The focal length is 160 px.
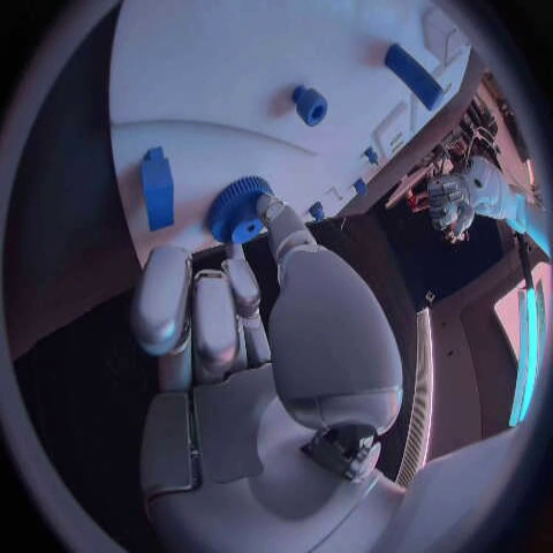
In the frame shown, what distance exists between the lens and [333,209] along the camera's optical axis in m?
0.303

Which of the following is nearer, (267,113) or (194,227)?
(267,113)

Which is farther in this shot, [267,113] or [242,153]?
[242,153]

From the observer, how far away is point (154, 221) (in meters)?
0.055

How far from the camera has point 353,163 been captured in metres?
0.173

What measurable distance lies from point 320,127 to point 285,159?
0.035 m

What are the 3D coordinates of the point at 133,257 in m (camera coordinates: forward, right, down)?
(0.097, -0.113, -0.012)

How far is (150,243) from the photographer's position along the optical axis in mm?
96

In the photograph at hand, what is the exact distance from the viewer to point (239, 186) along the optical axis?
102mm

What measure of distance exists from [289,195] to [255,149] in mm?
83

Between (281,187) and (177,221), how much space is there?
0.096 metres

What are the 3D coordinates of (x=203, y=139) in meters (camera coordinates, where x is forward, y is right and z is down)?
(0.062, -0.034, -0.054)

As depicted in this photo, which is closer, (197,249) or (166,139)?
(166,139)

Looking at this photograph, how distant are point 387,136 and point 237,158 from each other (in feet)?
0.631

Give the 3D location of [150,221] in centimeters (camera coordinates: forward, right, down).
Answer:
(5.3, -5.1, -1.8)

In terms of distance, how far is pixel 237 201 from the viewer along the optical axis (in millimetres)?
107

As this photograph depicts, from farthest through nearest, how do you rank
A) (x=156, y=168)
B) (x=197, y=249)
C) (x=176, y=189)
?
(x=197, y=249)
(x=176, y=189)
(x=156, y=168)

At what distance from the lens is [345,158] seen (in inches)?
6.05

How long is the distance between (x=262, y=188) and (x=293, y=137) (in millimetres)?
41

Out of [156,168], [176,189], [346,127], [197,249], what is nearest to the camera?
[156,168]

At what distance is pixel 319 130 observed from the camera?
87 millimetres

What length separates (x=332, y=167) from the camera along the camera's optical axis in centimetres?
15.9

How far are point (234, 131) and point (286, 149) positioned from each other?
46mm
